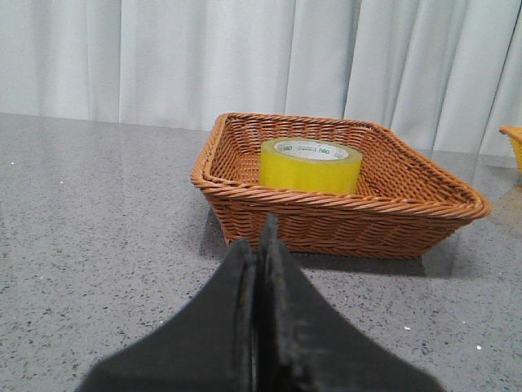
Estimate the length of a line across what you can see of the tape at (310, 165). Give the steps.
Physical size ≈ 10.3 cm
Edge pixels: (260, 160), (359, 170)
Size in pixels = √((359 - 260)² + (170 - 160)²) = 100 px
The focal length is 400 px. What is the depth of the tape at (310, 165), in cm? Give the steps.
Distance = focal length · physical size / size in pixels = 400 · 10.3 / 100 = 41.2 cm
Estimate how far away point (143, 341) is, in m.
0.07
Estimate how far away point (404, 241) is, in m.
0.33
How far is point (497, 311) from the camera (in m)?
0.29
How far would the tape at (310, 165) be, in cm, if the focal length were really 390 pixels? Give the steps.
Distance = focal length · physical size / size in pixels = 390 · 10.3 / 100 = 40.2 cm
